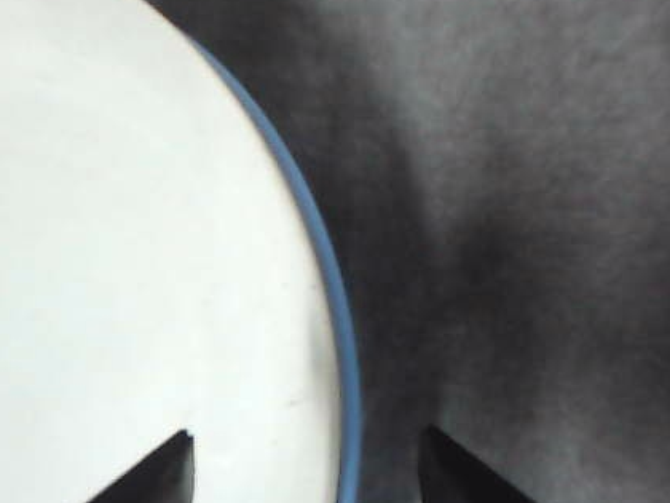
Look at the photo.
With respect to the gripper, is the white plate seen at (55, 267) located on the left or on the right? Left.
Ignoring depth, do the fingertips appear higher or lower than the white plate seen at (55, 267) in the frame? Lower.
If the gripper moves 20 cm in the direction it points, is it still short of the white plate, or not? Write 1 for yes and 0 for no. 0
